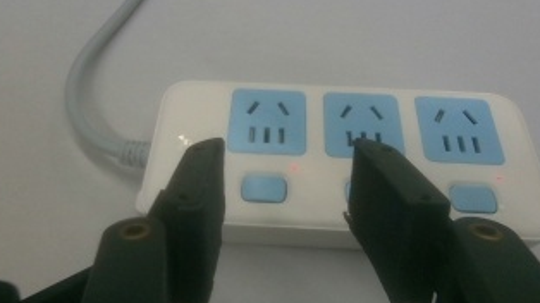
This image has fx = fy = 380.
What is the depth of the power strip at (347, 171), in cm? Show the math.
Physical span ≈ 7.2 cm
Edge pixels: (345, 247), (351, 89)
Apparent span = sqrt((351 - 345)^2 + (247 - 89)^2) = 158 px
Depth = focal length * physical span / apparent span = 380 * 7.2 / 158 = 17.3 cm
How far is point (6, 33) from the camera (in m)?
0.237
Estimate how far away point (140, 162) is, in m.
0.172
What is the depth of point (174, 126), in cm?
16.8
